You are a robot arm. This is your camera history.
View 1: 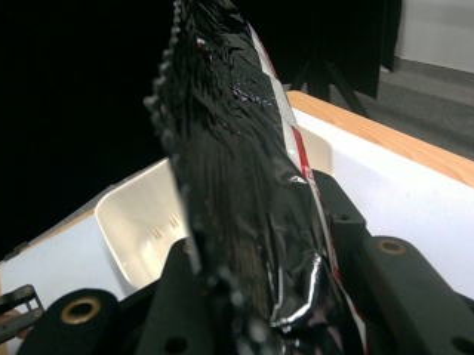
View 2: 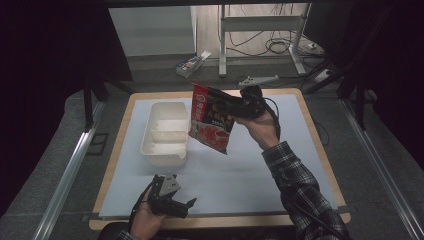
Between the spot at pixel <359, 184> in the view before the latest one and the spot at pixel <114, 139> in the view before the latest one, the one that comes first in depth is the spot at pixel <359, 184> in the view before the latest one.
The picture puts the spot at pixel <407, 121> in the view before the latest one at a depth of 1.44 m.
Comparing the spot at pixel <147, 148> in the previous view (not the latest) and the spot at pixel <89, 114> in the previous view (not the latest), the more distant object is the spot at pixel <147, 148> in the previous view (not the latest).
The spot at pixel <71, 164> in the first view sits 1.27 m from the camera.
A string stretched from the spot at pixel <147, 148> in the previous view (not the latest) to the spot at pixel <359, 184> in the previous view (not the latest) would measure 1.16 m.
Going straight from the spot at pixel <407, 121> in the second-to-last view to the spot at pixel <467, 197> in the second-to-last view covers 1.24 m.
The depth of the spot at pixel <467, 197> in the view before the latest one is 0.35 m.
